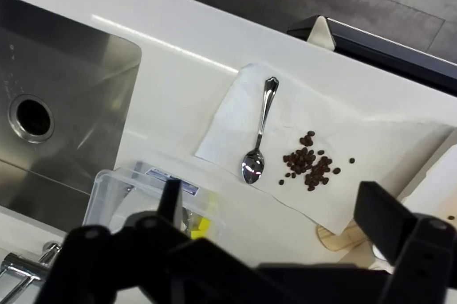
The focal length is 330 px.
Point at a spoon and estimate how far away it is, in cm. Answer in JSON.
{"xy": [252, 161], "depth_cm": 52.6}
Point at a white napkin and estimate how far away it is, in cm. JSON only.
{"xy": [391, 146], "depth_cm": 48.4}
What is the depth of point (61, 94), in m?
0.734
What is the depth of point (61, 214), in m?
0.762
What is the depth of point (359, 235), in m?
0.538
